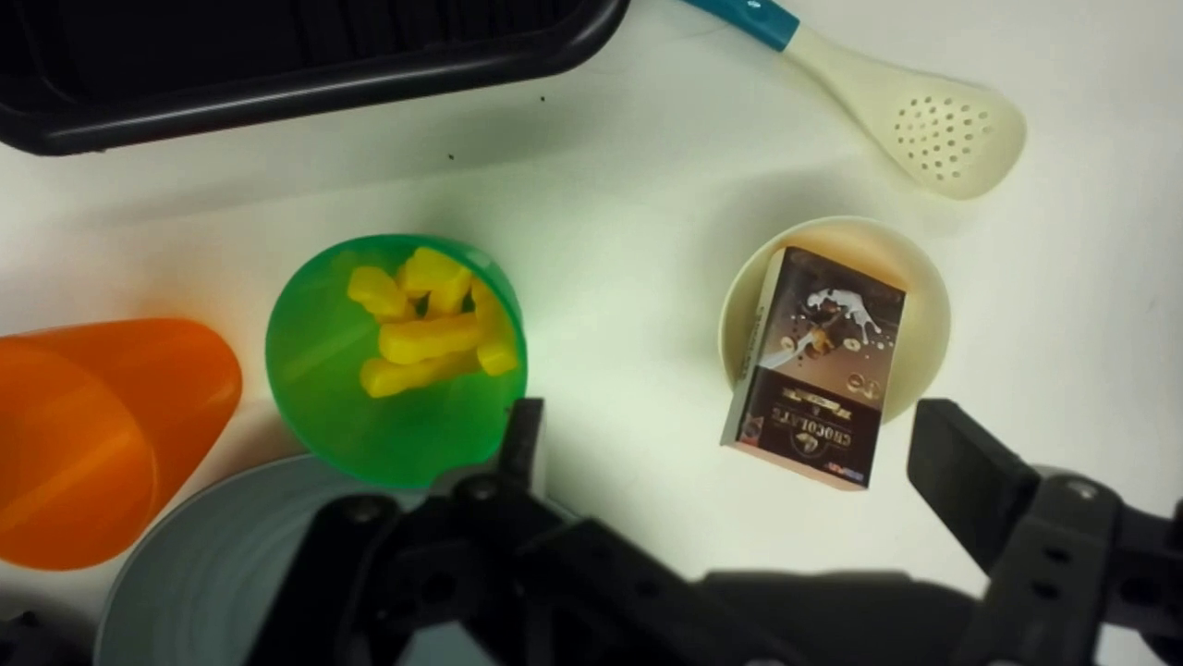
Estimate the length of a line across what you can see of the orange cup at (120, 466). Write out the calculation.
Physical size ≈ 7.8 cm
Edge pixels: (120, 322), (120, 551)
Apparent size = 551 - 322 = 229 px
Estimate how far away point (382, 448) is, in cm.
22.3
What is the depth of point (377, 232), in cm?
26.5
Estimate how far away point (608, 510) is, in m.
0.302
